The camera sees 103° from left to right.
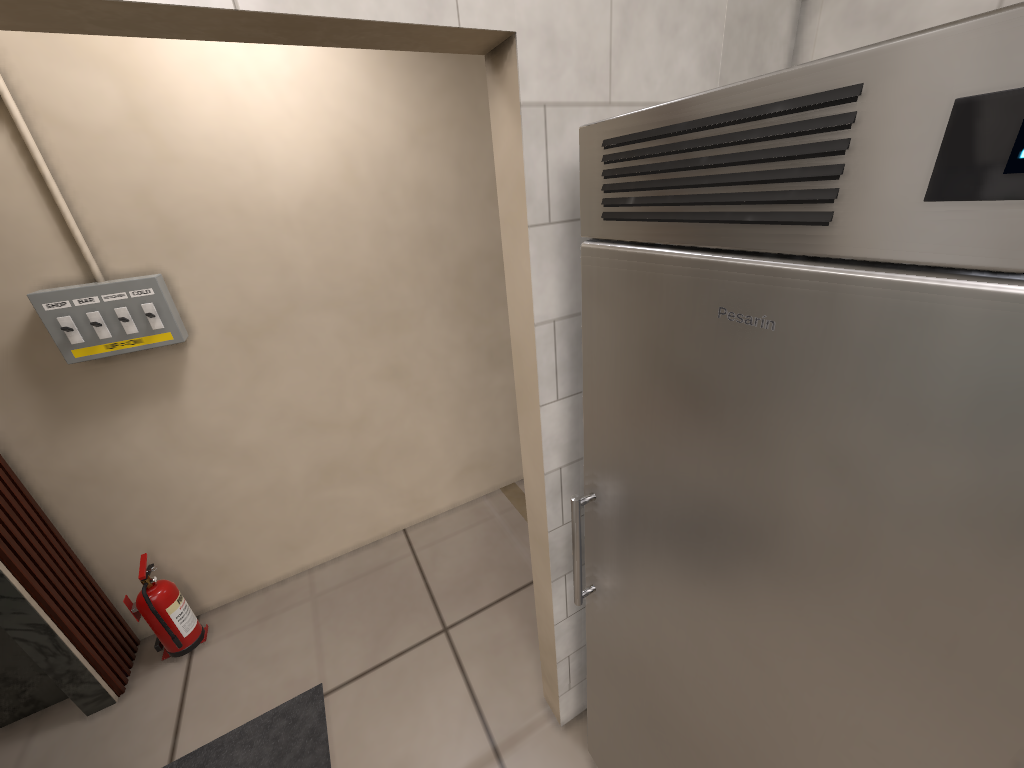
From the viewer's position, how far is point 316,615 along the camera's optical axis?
208.9 centimetres

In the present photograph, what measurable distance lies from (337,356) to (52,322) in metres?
0.96

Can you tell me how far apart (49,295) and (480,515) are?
218.1 cm

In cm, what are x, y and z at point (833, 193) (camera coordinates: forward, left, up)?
(38.2, -30.0, 17.7)

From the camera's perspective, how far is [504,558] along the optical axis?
2310 millimetres

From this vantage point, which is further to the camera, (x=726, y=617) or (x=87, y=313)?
(x=87, y=313)

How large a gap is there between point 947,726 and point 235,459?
2362mm

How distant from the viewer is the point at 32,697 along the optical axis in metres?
1.75

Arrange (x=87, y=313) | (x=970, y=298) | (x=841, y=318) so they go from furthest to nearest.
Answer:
(x=87, y=313), (x=841, y=318), (x=970, y=298)

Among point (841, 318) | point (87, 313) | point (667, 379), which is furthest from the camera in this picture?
point (87, 313)

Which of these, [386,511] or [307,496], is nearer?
[307,496]

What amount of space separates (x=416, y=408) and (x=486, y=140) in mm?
1442

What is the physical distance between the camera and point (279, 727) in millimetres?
1646

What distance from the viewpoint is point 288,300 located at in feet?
6.08

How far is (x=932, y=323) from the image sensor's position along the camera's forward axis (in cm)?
34.4

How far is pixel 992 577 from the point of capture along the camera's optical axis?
35.5 cm

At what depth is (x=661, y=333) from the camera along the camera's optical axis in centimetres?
61.3

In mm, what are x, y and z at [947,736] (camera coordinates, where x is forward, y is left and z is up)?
(421, -447, -362)

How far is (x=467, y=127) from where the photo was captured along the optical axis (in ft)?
6.44

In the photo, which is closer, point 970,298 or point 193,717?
point 970,298

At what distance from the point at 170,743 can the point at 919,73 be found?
2.71 m

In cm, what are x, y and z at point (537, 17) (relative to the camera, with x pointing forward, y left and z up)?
(67.9, -4.2, 60.7)

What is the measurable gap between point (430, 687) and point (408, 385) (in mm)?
1402
